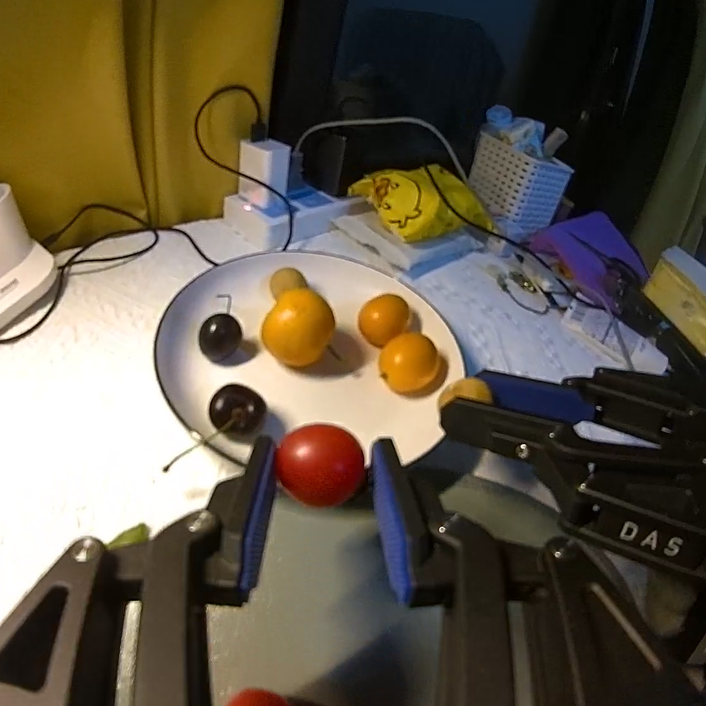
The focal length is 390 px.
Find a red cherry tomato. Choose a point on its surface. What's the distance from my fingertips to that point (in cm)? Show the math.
Where the fingertips would meet: pixel (321, 455), depth ≈ 13.1 cm
Red cherry tomato: pixel (319, 464), depth ≈ 10.5 cm
Forward = object depth - fingertip depth = 10.5 - 13.1 = -2.6 cm
Right of the fingertips ≈ 0.0 cm
Down from the fingertips ≈ -0.4 cm
Total distance = √(forward² + right² + down²) = √((-2.6)² + 0.0² + (-0.4)²) = 2.6 cm
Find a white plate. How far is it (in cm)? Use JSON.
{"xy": [425, 306], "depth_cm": 25.5}
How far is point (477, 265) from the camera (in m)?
0.36
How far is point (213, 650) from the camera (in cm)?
11.6
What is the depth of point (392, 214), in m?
0.33
